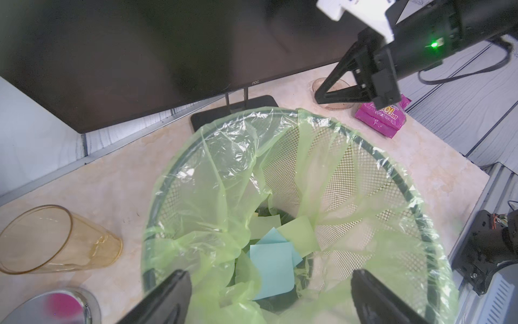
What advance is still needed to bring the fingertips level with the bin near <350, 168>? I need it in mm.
118
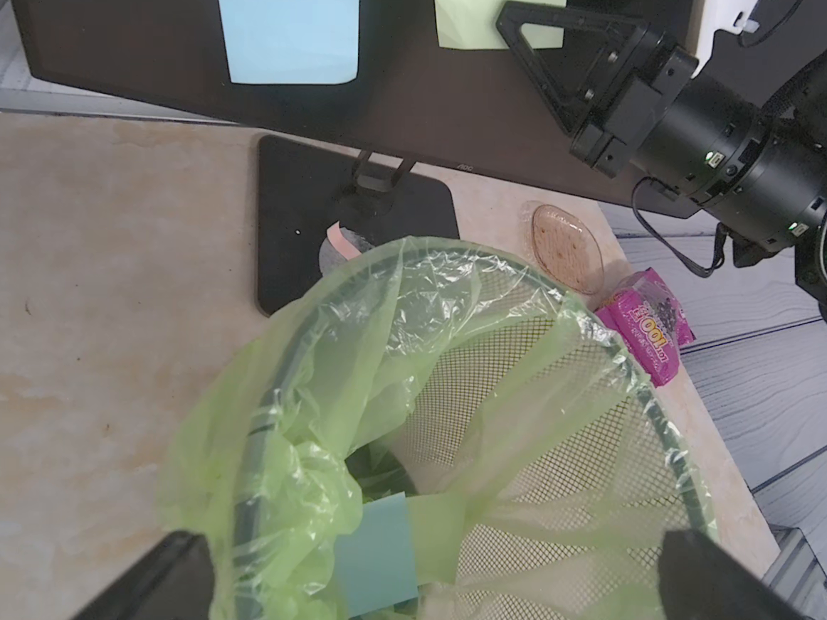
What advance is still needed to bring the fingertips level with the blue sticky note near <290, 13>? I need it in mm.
238
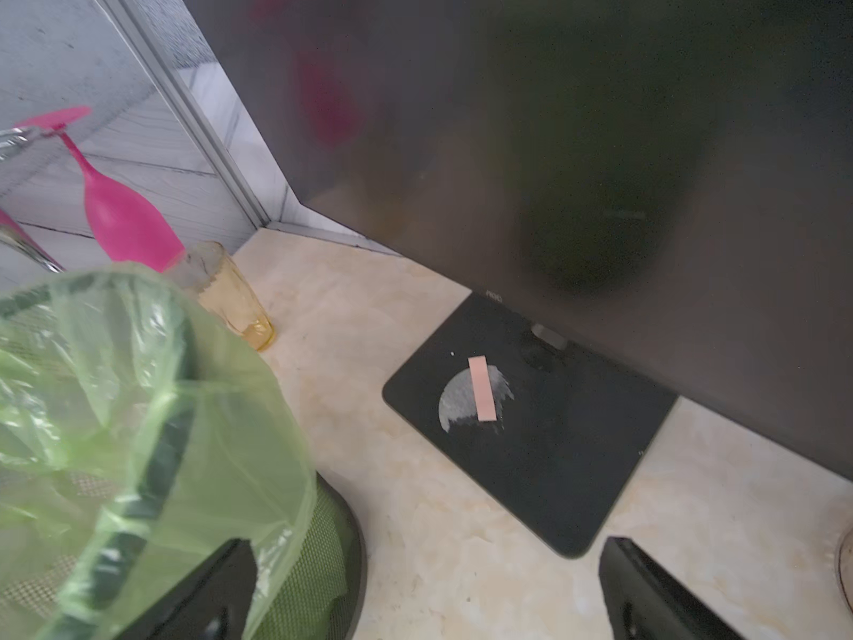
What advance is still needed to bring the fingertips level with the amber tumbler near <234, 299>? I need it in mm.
350
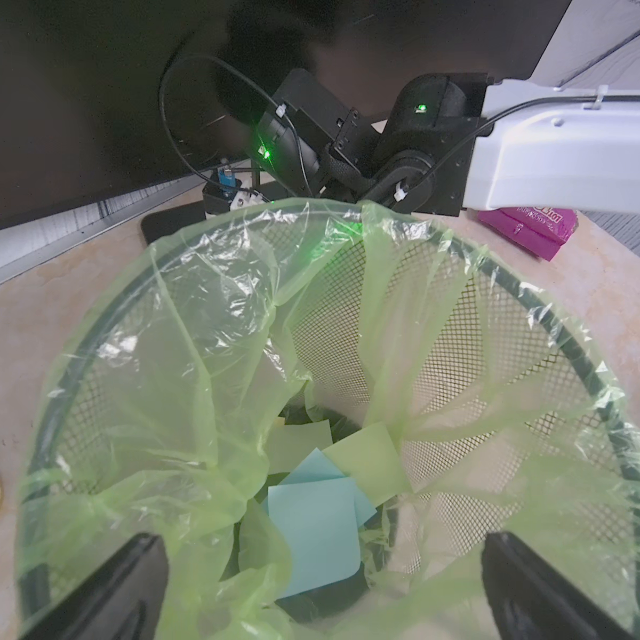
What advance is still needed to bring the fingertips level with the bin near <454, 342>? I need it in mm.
117
